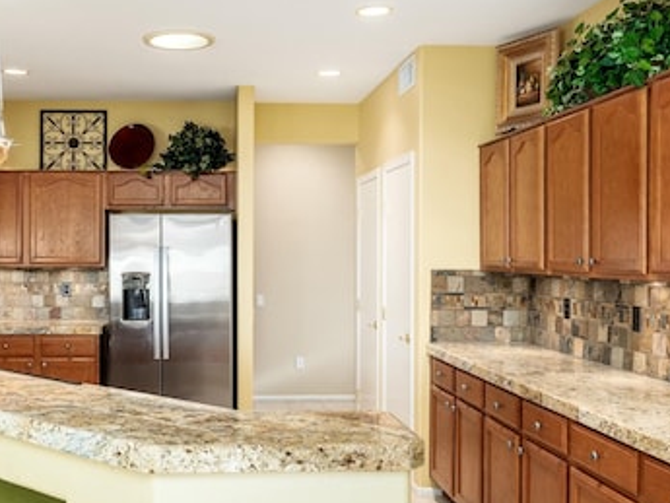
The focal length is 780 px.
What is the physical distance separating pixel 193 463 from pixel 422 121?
11.1 feet

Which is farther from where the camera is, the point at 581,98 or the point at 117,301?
the point at 117,301

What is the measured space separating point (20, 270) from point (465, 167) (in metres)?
3.66

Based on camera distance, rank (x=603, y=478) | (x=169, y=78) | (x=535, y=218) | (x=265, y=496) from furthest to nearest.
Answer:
1. (x=169, y=78)
2. (x=535, y=218)
3. (x=603, y=478)
4. (x=265, y=496)

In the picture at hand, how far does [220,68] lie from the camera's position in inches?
203

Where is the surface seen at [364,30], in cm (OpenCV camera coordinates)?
(15, -121, 432)

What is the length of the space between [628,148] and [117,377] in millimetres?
3996

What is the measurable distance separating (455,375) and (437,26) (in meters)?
1.85

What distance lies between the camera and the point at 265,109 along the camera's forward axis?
6.33m

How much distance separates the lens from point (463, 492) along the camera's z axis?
4.12m

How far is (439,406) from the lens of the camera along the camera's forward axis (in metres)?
4.45

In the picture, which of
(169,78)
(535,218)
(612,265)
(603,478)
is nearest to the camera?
(603,478)

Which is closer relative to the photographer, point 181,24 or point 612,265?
point 612,265

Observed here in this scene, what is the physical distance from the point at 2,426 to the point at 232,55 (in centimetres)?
346

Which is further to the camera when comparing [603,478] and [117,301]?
[117,301]

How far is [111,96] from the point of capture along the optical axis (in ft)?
19.6

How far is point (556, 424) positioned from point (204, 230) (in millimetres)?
3399

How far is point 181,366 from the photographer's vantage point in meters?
5.75

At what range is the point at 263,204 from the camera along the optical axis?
744 centimetres

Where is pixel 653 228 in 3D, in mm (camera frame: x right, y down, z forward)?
(1146, -85, 2997)

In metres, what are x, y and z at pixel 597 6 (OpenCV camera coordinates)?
(1.26, -1.19, 3.97)

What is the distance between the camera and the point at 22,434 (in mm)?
1695

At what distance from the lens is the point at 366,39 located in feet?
14.8
